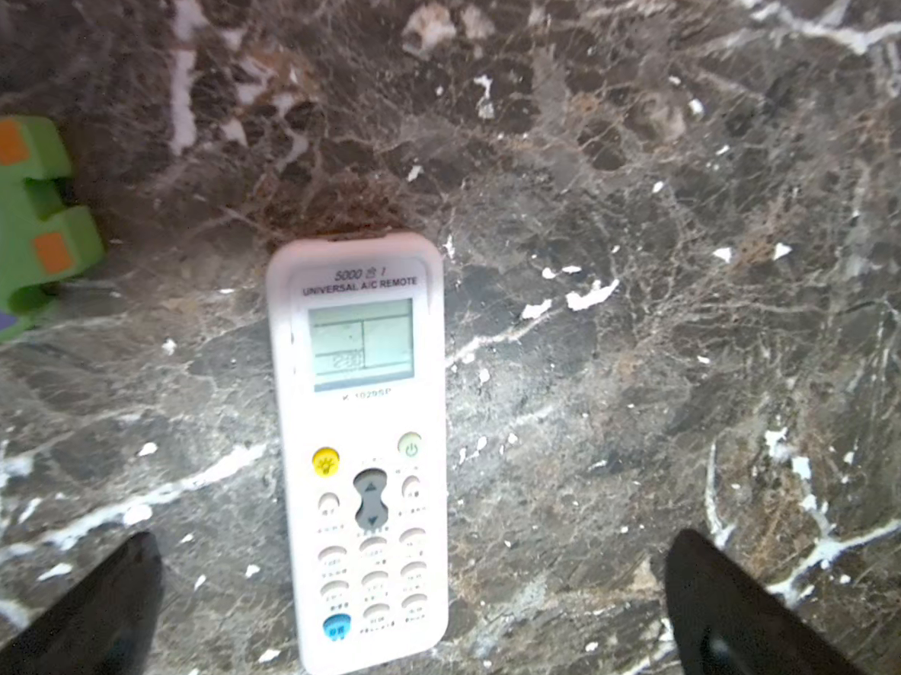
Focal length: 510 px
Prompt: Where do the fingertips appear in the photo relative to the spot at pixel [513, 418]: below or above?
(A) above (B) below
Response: B

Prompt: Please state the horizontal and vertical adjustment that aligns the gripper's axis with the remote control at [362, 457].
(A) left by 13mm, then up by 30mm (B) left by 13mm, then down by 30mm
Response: B

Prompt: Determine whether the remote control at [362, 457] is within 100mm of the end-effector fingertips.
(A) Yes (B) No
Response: A

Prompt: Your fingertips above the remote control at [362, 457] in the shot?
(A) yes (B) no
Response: B

